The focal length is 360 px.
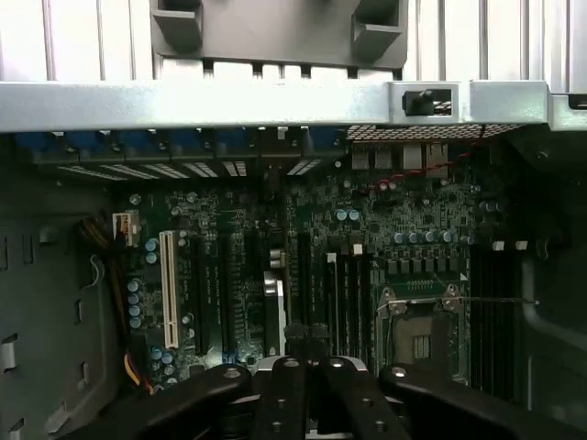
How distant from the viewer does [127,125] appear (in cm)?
12.5

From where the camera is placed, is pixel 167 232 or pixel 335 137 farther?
pixel 167 232

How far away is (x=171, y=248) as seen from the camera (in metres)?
0.262

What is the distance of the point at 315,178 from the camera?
0.932 feet

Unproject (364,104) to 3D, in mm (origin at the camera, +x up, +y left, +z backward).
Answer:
(44, -27, -133)

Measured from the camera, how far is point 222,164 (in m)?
0.194

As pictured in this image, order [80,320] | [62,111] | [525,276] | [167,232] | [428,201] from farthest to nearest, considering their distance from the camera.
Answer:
[525,276] > [428,201] > [167,232] > [80,320] > [62,111]

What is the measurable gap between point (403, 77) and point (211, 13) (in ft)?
0.549

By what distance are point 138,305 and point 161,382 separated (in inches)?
2.48

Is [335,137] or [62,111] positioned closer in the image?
[62,111]

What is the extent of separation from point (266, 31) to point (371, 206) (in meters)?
0.166

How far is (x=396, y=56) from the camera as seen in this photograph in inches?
11.96

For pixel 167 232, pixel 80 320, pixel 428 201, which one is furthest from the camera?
pixel 428 201

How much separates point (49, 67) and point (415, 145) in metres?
0.286

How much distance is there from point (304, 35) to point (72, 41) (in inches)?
7.18

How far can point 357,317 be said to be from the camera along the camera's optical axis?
0.289 metres

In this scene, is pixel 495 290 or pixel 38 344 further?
pixel 495 290

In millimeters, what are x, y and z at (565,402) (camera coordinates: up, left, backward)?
(-135, -206, -270)

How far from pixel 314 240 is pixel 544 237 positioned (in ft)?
0.597

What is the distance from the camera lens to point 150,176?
0.239 meters

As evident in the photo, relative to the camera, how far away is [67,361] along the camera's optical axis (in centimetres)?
19.9

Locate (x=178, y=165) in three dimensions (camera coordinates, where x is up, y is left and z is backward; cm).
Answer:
(3.1, 6.0, -19.1)

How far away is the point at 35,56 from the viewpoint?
0.905 ft
